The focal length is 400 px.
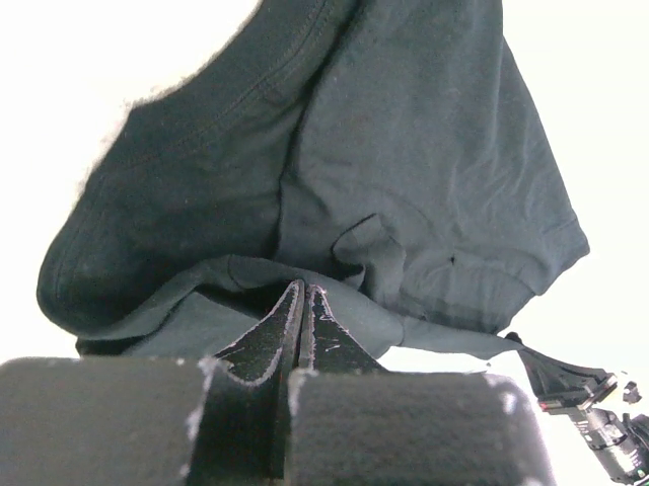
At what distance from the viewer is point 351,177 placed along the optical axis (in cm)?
22.8

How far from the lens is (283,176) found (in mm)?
201

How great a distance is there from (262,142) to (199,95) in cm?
3.6

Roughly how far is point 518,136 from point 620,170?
35.9 centimetres

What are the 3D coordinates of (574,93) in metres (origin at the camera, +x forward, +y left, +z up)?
(0.345, -0.221, 0.134)

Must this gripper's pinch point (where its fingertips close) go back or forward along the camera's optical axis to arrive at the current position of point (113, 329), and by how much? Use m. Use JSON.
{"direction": "forward", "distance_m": 0.021}

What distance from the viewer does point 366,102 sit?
0.202m

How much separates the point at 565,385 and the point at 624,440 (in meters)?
0.097

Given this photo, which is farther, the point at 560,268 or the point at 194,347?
the point at 560,268

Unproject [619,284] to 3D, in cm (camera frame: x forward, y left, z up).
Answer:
(70.5, -53.2, -6.9)

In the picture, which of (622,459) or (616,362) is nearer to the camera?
(622,459)

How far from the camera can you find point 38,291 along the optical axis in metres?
0.162

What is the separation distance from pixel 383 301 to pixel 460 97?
157 mm

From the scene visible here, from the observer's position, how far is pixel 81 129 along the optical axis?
0.146 metres

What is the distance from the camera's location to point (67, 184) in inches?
6.10

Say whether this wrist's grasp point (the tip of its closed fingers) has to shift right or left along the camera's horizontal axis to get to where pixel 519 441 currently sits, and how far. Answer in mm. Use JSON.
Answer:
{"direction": "right", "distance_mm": 21}

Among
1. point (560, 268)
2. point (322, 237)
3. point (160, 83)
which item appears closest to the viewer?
point (160, 83)

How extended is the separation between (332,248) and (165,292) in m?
0.114

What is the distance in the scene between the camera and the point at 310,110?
0.184 metres

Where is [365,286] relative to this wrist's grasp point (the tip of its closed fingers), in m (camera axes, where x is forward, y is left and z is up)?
(0.142, -0.037, -0.012)

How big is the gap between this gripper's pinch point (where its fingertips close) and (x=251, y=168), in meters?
0.073

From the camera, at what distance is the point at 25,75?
0.419ft

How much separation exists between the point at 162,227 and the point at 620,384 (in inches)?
23.61

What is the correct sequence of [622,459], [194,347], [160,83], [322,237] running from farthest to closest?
[622,459] > [322,237] > [194,347] > [160,83]

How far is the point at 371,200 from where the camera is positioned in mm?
254

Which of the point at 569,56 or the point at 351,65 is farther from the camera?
the point at 569,56

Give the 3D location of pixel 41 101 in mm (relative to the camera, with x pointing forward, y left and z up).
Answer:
(134, 97, 49)
